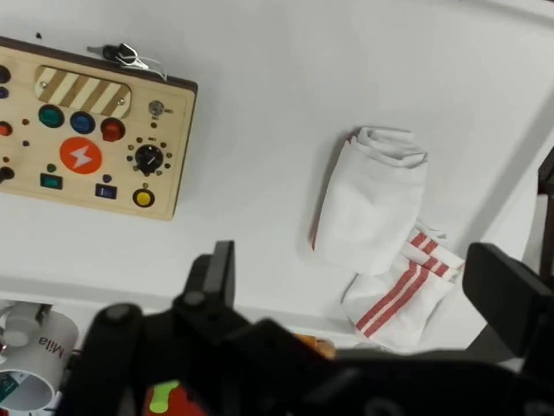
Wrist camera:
### Figure out the depth difference between the striped towel @ (400,297) and the closer folded white towel @ (371,200)
101 mm

### Is the gap between the camera and the spot at pixel (270,229) smaller than 1000 mm? Yes or no?
yes

### How far is the spot at pixel (524,375) from me, looking through this camera?
81 mm

### Which object, the spot at pixel (316,374) or the spot at pixel (86,110), has more distance to the camera?
the spot at pixel (86,110)

### Determine the distance from the spot at pixel (86,110) to the striped towel @ (400,297).
435 mm

